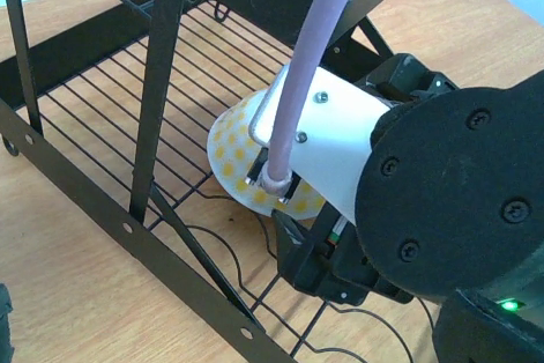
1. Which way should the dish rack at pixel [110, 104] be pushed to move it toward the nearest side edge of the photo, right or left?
Left.
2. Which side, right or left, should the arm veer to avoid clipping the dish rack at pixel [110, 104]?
Right.
